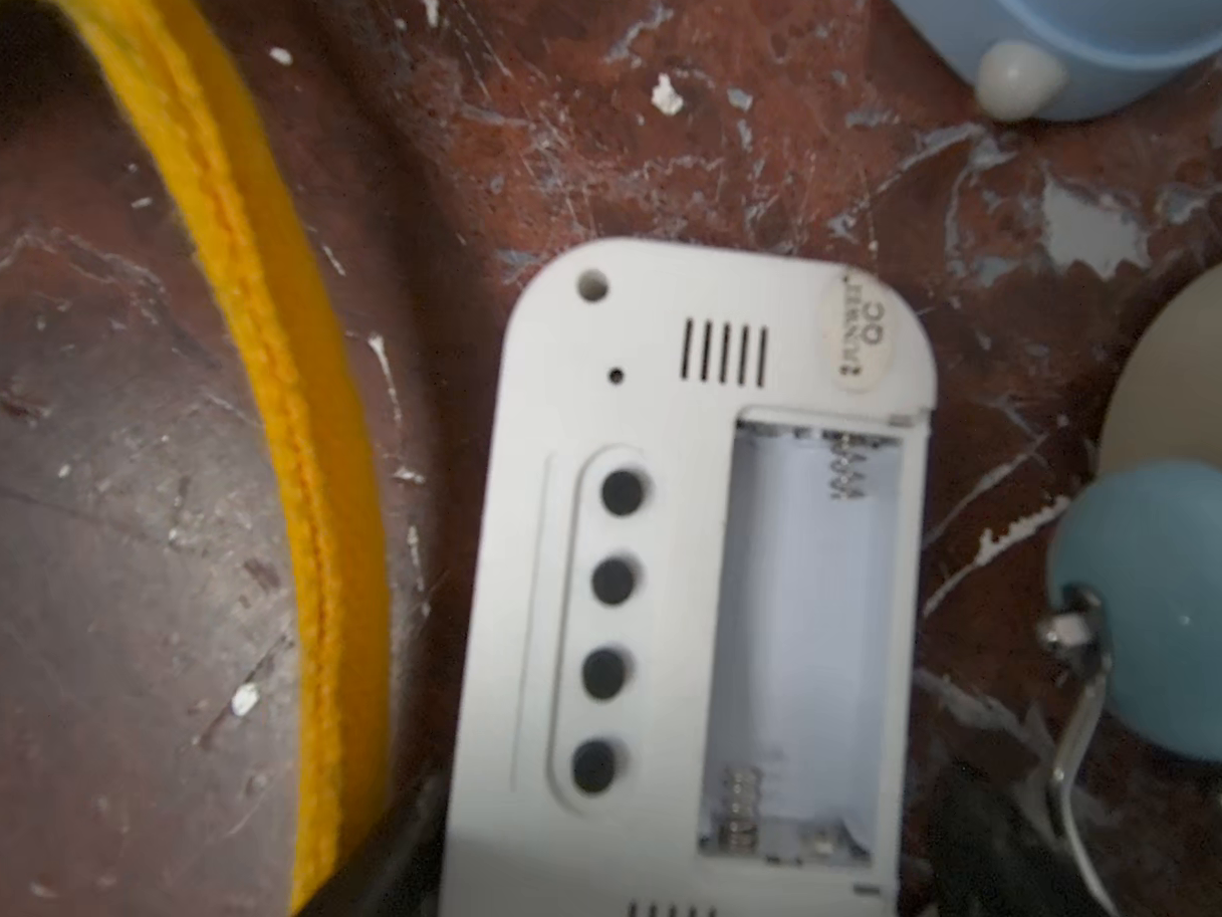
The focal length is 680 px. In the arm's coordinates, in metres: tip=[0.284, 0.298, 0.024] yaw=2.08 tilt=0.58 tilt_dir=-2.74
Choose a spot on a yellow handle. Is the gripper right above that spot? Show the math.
Yellow handle: pixel (303, 384)
Spot straight below the gripper: (702, 788)
Gap right in the image ~ -0.050 m
Gap up in the image ~ 0.051 m
Image right, in the arm's axes = (cos(yaw), sin(yaw)) = (cos(2.08), sin(2.08)) = (-0.487, 0.873)
Image up, in the arm's axes = (-sin(yaw), cos(yaw)) = (-0.873, -0.487)
Move = gap right * image right + gap up * image up = -0.050 * (-0.487, 0.873) + 0.051 * (-0.873, -0.487) = (-0.020, -0.068) m
Goal = tip + move = (0.284, 0.298) + (-0.020, -0.068) = (0.264, 0.230) m
Distance to move = sqrt((-0.020)**2 + (-0.068)**2) = 0.071 m
Lined up (within 0.02 m)? 0.071 >= 0.02, so no
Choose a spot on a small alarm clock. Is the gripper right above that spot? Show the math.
Small alarm clock: pixel (695, 577)
Spot straight below the gripper: (702, 788)
Gap right in the image ~ -0.002 m
Gap up in the image ~ 0.029 m
Image right, in the arm's axes = (cos(yaw), sin(yaw)) = (cos(2.08), sin(2.08)) = (-0.487, 0.873)
Image up, in the arm's axes = (-sin(yaw), cos(yaw)) = (-0.873, -0.487)
Move = gap right * image right + gap up * image up = -0.002 * (-0.487, 0.873) + 0.029 * (-0.873, -0.487) = (-0.024, -0.016) m
Goal = tip + move = (0.284, 0.298) + (-0.024, -0.016) = (0.260, 0.282) m
Distance to move = sqrt((-0.024)**2 + (-0.016)**2) = 0.029 m
Lined up (within 0.02 m)? 0.029 >= 0.02, so no
